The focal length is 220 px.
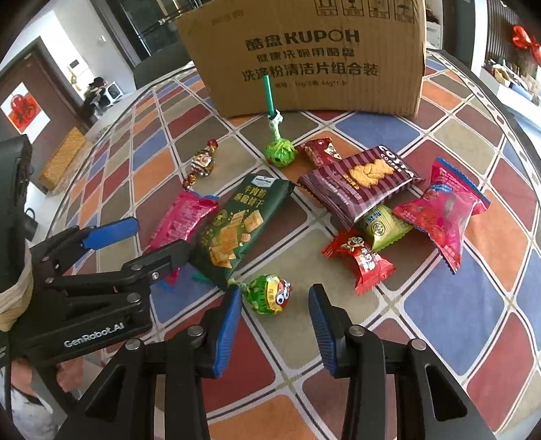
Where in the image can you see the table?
(465, 306)

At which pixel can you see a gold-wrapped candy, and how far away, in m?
(202, 162), 0.194 m

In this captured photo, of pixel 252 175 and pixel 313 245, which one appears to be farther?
pixel 252 175

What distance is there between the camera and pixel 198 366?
5.6 centimetres

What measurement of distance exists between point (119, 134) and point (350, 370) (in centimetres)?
58.4

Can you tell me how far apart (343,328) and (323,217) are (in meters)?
0.084

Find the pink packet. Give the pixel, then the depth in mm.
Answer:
(183, 218), 162 mm

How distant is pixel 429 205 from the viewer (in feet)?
0.336

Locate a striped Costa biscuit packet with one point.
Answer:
(360,180)

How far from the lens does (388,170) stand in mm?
132

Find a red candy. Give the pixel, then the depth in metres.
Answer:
(363,260), 0.108 metres

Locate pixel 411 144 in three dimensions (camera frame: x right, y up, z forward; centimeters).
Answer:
(12.8, 7.1, 15.9)

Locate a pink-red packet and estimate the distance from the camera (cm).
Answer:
(444, 211), 9.6 cm

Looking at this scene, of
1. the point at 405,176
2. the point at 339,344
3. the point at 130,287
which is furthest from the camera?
the point at 405,176

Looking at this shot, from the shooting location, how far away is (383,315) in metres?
0.103

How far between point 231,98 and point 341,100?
4.72 inches

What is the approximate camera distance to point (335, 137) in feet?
0.604

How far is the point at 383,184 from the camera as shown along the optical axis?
4.89 inches

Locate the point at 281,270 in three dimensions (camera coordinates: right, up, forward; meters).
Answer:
(0.007, -0.032, 0.136)

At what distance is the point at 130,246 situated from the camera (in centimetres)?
18.9

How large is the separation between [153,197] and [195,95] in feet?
0.833

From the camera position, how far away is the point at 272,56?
159 millimetres

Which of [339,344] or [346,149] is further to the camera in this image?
[346,149]
